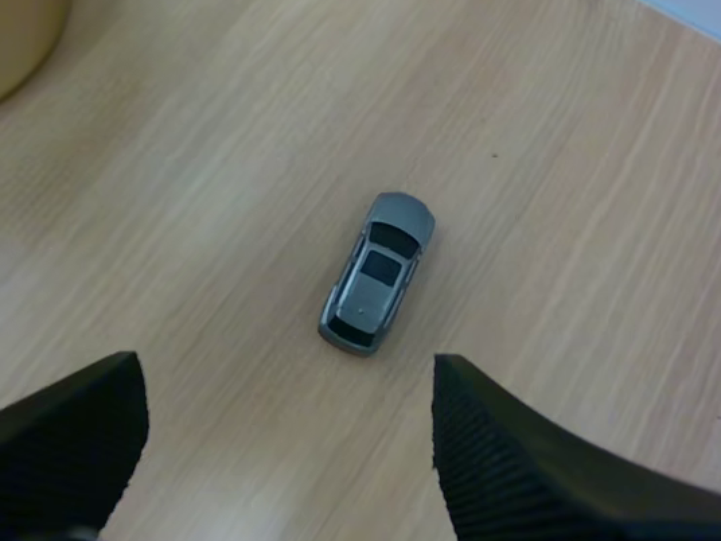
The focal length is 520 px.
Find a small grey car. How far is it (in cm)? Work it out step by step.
Location: (378, 273)
Opposite edges: (341, 348), (413, 197)
Size in the image = sqrt((413 - 341)**2 + (348 - 197)**2) = 167 px
Physical size ~ 6.6 cm
Depth = focal length * physical size / size in the image = 520 * 6.6 / 167 = 20.6 cm
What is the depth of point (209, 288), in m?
0.21
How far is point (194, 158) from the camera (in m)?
0.23
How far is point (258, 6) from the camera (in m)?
0.25
